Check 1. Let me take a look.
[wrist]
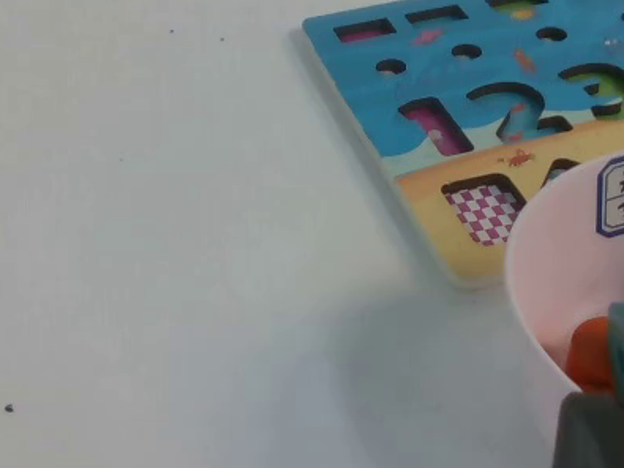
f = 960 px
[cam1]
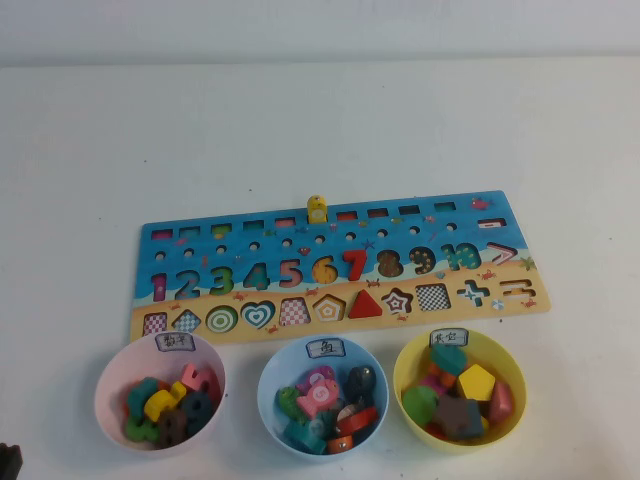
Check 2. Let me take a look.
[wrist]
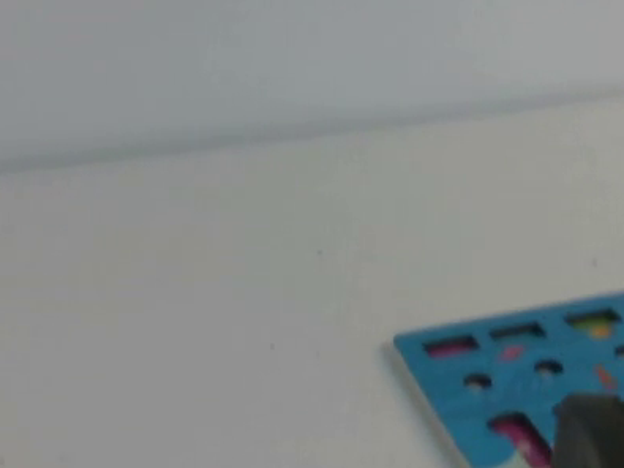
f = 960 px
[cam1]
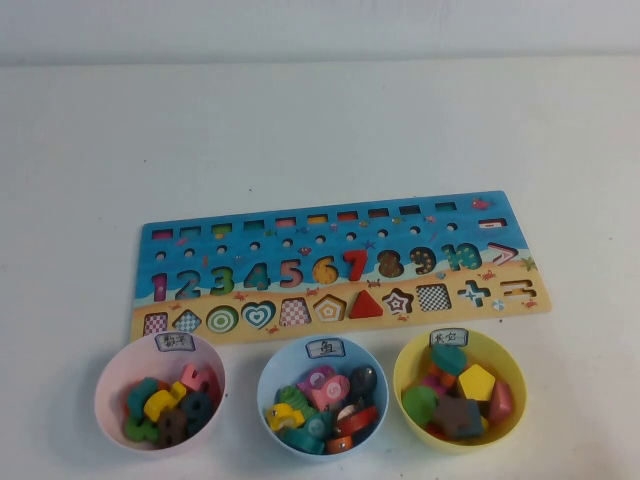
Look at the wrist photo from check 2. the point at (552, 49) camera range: 77.3cm
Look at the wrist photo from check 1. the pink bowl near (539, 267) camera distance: 26.6cm
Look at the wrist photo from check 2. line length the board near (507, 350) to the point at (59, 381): 21.5cm
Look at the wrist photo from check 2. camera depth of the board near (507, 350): 45.1cm
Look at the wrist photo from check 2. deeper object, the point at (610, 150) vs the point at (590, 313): the point at (610, 150)
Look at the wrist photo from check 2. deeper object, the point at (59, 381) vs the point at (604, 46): the point at (604, 46)
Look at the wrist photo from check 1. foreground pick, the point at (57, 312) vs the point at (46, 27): the point at (57, 312)
